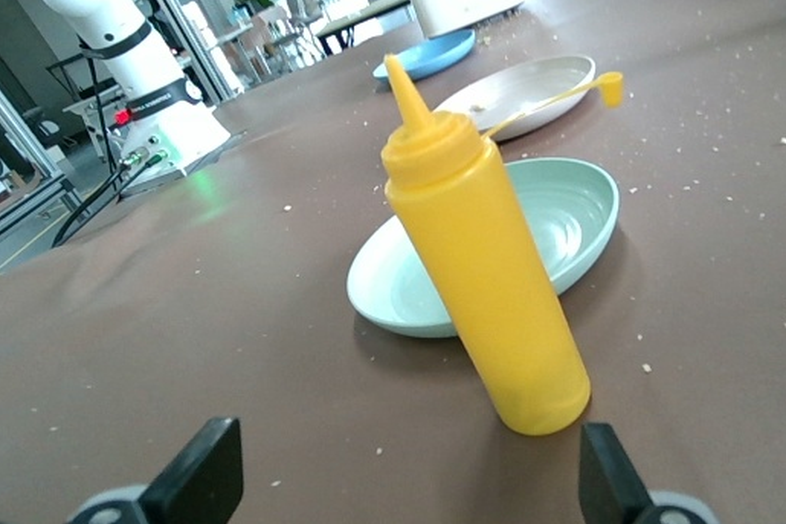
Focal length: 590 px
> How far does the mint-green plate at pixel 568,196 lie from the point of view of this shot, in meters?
0.437 meters from the camera.
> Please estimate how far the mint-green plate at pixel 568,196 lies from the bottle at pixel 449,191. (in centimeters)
Roughly 23.8 centimeters.
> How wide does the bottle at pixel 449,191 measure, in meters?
Around 0.043 meters, I'd say.
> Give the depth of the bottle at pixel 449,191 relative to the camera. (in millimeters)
Somewhere near 215 millimeters.
